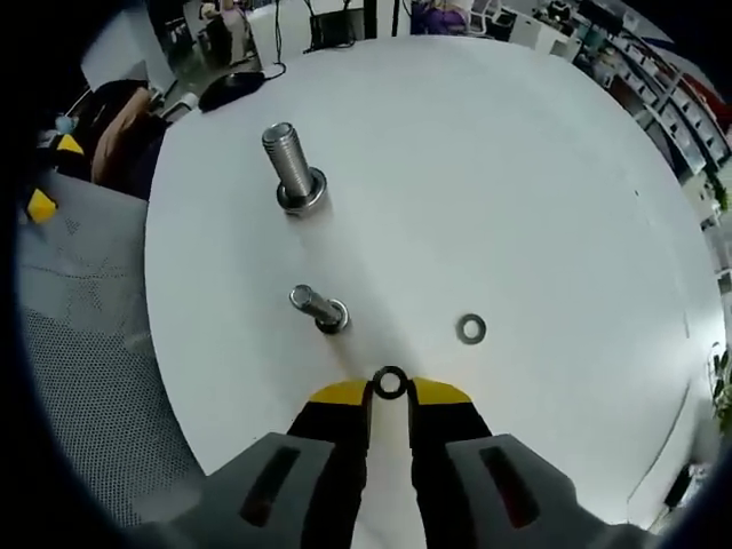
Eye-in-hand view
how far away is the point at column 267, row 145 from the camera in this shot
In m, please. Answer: 0.105
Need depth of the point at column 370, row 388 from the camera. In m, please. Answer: 0.105
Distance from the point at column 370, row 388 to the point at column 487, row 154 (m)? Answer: 0.218
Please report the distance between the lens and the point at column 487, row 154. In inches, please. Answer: 7.6
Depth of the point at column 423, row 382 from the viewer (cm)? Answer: 10.5
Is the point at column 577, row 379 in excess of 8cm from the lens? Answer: yes
